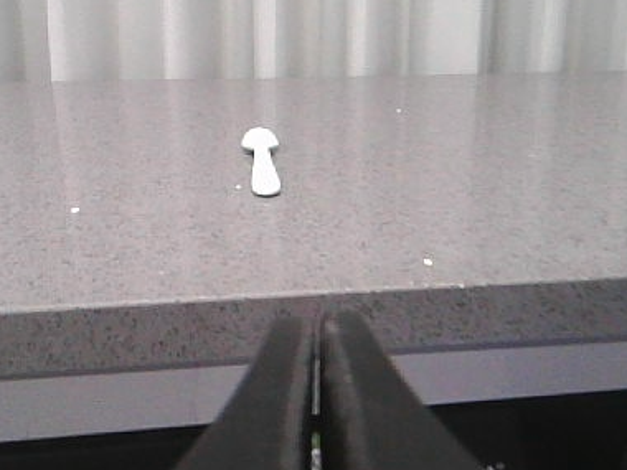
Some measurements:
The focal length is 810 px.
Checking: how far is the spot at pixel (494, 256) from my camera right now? Its depth is about 51.4 centimetres.
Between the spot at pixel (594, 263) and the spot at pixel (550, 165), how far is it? Estimated: 20.3 centimetres.
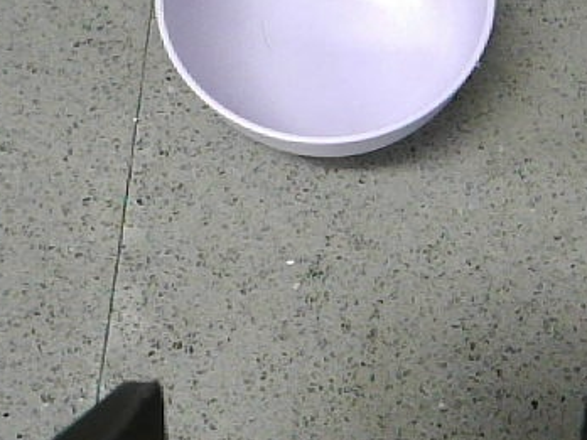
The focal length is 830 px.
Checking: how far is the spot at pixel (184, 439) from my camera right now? Its depth is about 33.4 centimetres.
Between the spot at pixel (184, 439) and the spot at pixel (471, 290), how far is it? Estimated: 13.0 centimetres.
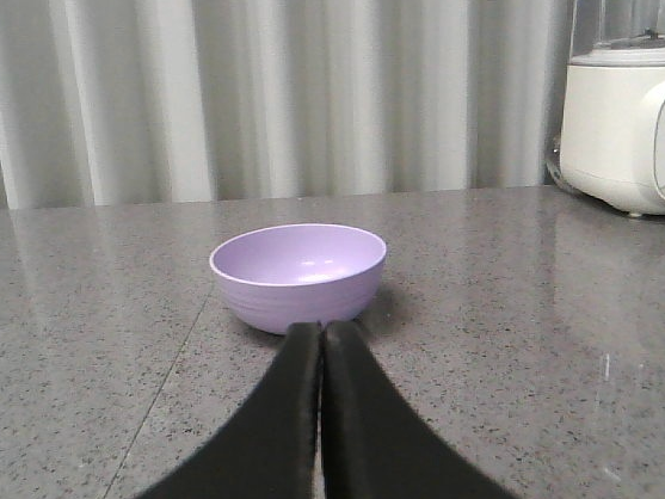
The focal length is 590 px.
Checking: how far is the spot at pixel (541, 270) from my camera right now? Its depth is about 53.7 centimetres.
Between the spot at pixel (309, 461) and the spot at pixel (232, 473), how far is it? Estimated: 0.9 centimetres.
